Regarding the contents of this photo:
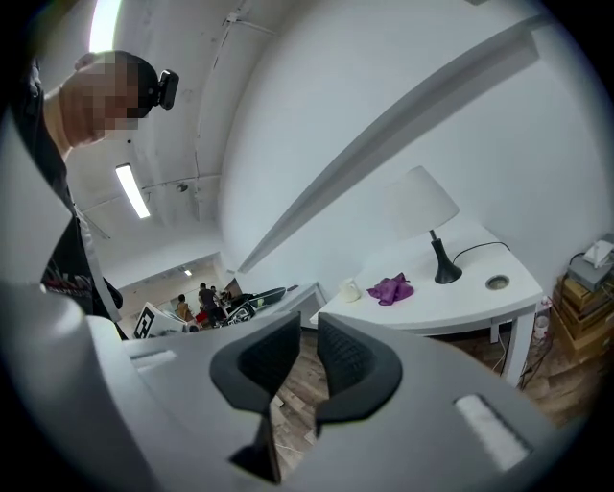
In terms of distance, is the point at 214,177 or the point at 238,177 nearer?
the point at 238,177

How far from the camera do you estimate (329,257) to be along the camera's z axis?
1247mm

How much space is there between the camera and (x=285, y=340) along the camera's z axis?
84 mm

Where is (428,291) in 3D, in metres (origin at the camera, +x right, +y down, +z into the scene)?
(0.373, 0.153, 0.370)

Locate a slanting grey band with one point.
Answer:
(403,124)

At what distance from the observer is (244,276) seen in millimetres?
3193

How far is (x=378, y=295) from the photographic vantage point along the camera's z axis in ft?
1.696

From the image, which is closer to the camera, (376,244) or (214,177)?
(376,244)

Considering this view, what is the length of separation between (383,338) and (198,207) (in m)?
3.732

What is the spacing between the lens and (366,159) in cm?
79.5

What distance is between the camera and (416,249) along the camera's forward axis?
73.4 cm

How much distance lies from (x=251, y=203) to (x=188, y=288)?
4.749 metres

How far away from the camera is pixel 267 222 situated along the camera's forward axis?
1.521 m

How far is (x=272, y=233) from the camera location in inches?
65.36

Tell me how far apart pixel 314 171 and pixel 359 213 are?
1.368 feet

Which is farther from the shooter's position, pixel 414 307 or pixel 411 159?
pixel 411 159

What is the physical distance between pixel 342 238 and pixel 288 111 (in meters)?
1.093

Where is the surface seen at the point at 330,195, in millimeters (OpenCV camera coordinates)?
(156, -360, 1065)
